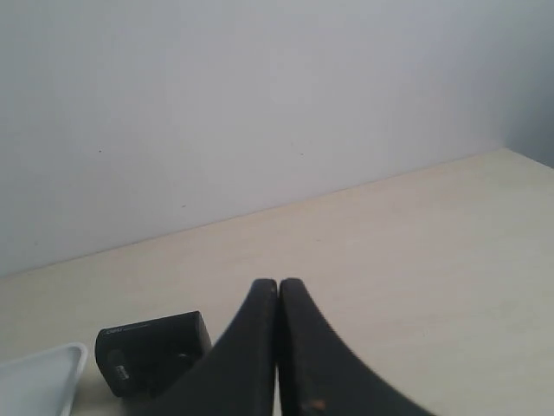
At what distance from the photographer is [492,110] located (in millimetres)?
668

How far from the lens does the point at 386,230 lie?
1.846 feet

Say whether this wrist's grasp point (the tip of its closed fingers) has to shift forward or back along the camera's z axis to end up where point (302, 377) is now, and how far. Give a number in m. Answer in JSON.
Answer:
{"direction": "back", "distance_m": 0.049}

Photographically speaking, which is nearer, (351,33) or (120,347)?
(120,347)

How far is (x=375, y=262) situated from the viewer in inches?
19.85

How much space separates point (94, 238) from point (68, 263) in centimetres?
5.6

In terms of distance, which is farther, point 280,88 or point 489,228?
point 280,88

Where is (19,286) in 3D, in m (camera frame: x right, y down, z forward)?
(-0.400, 0.148, 0.671)

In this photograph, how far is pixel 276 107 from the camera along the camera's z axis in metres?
0.641

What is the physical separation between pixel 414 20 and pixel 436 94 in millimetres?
117

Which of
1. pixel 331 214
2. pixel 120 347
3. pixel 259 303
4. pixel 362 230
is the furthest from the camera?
pixel 331 214

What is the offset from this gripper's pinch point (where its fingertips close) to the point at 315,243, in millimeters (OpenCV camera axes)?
(54, 39, 454)

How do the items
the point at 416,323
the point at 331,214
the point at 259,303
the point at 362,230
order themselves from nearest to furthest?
the point at 259,303 < the point at 416,323 < the point at 362,230 < the point at 331,214

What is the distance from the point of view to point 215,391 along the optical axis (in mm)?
66

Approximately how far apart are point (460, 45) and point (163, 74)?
1.400 ft

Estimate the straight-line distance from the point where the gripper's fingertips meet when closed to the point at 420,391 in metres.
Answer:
0.275

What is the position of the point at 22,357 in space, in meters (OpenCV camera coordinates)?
(-0.298, 0.196, 0.506)

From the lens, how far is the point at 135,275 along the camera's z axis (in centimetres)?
61.6

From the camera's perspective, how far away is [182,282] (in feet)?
1.860

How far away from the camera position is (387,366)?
367 millimetres

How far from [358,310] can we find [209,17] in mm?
420

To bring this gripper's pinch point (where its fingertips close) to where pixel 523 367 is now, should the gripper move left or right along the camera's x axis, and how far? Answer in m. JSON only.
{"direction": "right", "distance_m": 0.193}

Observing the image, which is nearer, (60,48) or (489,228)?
(489,228)

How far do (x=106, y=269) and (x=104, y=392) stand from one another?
26.7 centimetres

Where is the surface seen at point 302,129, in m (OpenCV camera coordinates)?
(0.041, -0.095, 0.659)

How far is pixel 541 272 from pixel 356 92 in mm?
343

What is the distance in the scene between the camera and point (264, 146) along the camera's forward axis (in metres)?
0.666
